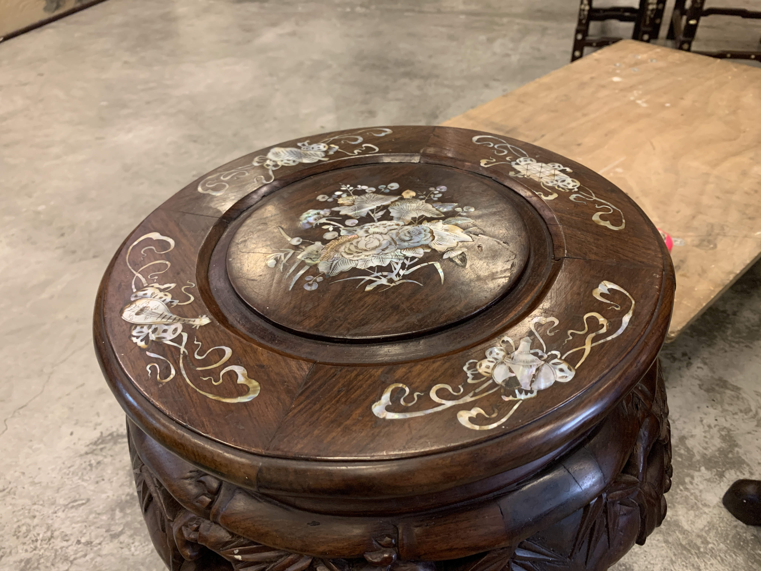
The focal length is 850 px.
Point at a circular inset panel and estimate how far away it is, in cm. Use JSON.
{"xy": [378, 250], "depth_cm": 55.0}
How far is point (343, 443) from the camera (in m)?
0.43
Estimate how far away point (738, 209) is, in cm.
76.1
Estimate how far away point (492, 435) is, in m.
0.43
